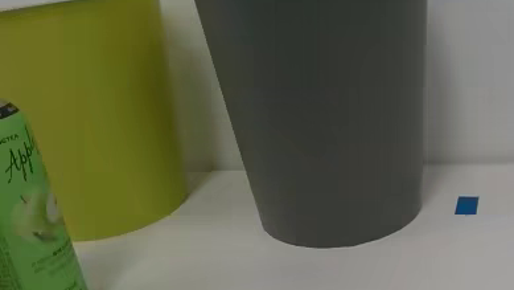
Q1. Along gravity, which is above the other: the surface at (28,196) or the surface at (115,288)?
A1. It's the surface at (28,196).

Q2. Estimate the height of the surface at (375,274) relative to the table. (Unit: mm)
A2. Its height is 0 mm.

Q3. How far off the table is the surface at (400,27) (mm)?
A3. It's 172 mm up.

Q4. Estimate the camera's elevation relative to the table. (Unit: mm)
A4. The camera is at 221 mm.

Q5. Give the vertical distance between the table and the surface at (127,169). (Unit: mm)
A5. Its height is 66 mm.

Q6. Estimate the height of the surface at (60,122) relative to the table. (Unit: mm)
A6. Its height is 127 mm.

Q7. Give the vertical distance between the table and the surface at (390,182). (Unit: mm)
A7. Its height is 49 mm.

